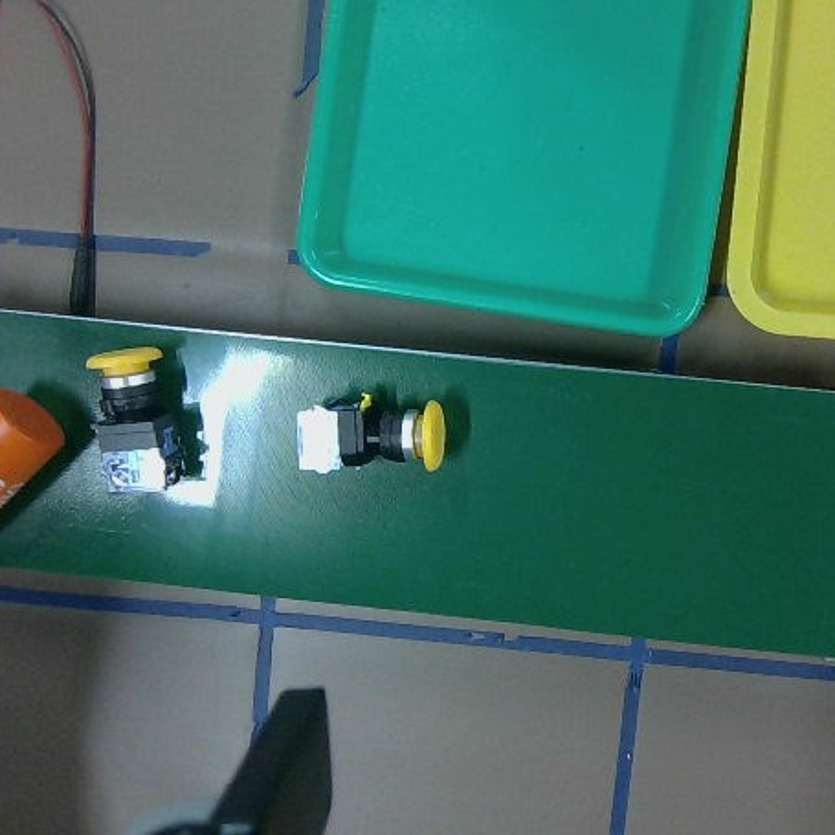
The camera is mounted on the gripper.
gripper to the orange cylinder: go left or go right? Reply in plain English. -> For alignment with the orange cylinder, the direction of travel is left.
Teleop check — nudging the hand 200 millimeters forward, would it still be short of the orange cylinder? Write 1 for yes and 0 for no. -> 1
